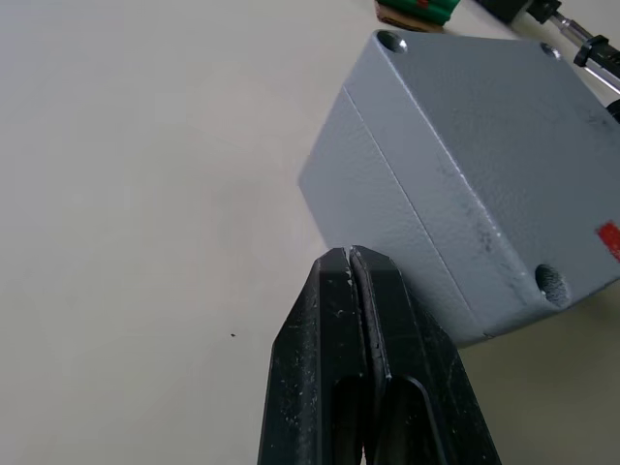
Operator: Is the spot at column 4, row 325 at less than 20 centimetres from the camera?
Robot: yes
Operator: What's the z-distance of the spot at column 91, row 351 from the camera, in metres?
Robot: about 0.088 metres
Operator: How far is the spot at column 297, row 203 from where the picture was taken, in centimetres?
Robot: about 12.6 centimetres
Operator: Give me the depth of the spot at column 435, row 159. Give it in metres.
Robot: about 0.073 metres
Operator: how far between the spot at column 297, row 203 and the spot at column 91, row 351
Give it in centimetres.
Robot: about 7.1 centimetres
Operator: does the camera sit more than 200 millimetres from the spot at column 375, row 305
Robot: no
